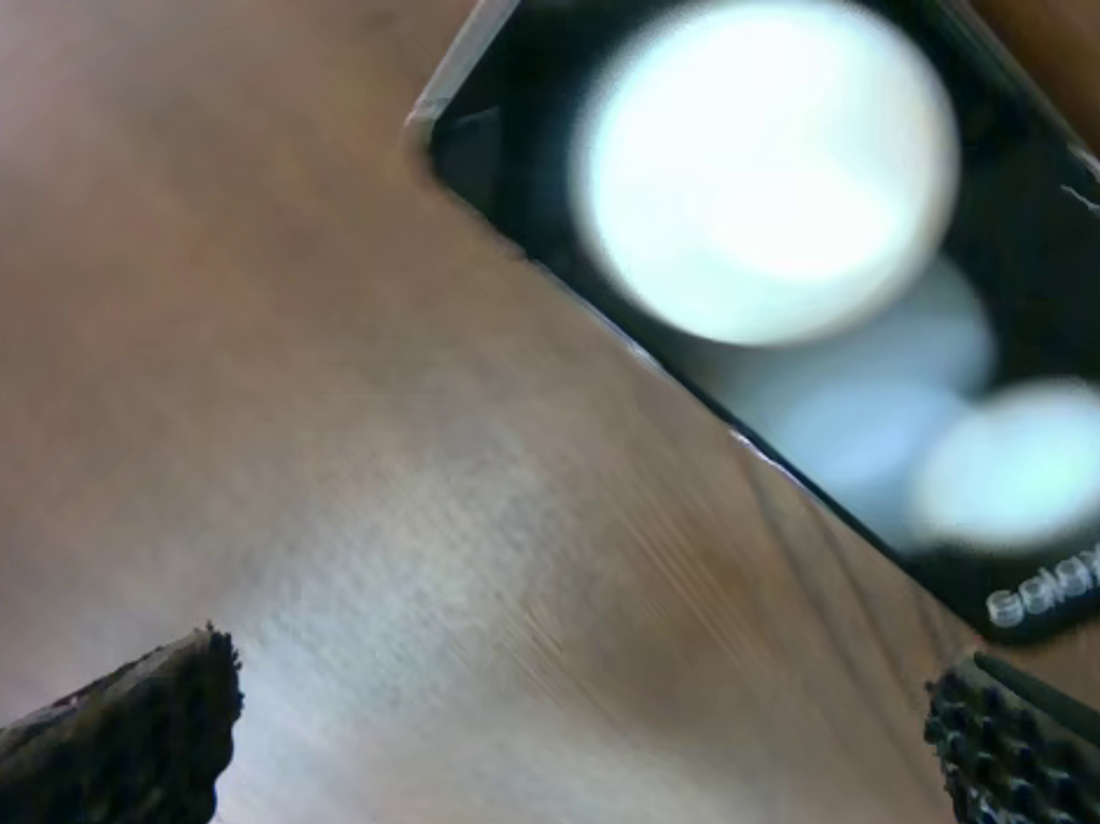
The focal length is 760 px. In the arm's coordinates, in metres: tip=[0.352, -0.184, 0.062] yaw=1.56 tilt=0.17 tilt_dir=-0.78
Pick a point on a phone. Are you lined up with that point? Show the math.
Phone: pixel (1045, 423)
Spot straight below the gripper: (640, 399)
Offset right in the picture ≈ 0.077 m
Offset up in the picture ≈ 0.003 m
Picture right, in the arm's axes = (cos(yaw), sin(yaw)) = (cos(1.56), sin(1.56)) = (0.011, 1.000)
Picture up, in the arm's axes = (-sin(yaw), cos(yaw)) = (-1.000, 0.011)
Move = offset right × picture right + offset up × picture up = 0.077 × (0.011, 1.000) + 0.003 × (-1.000, 0.011) = (-0.002, 0.077) m
Goal = tip + move = (0.352, -0.184) + (-0.002, 0.077) = (0.350, -0.107) m
Distance to move = √((-0.002)² + 0.077²) = 0.077 m
Lined up (within 0.02 m)? 0.077 ≥ 0.02, so no
